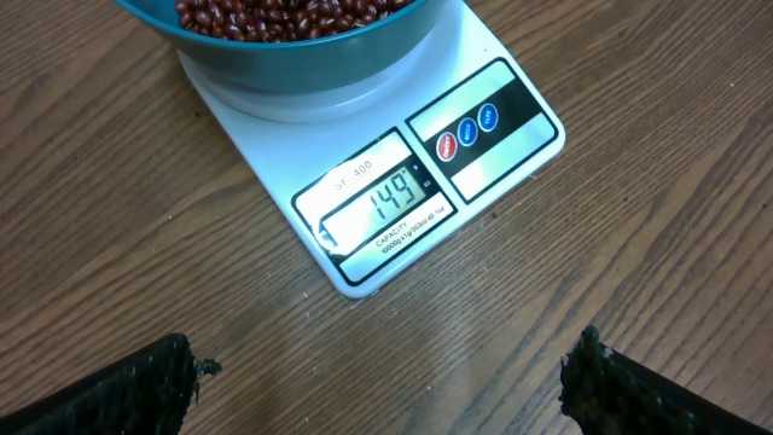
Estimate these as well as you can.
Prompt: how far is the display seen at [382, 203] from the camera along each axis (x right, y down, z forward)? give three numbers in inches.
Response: (-0.1, -0.3, 8.0)

